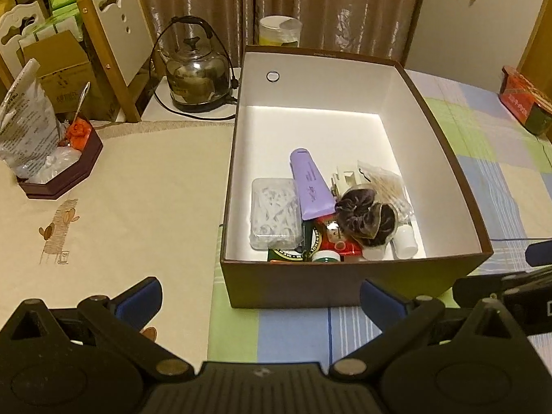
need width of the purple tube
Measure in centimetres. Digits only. 3.6
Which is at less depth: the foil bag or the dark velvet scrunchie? dark velvet scrunchie
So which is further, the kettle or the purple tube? kettle
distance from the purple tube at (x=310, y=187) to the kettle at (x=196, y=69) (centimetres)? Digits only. 74.7
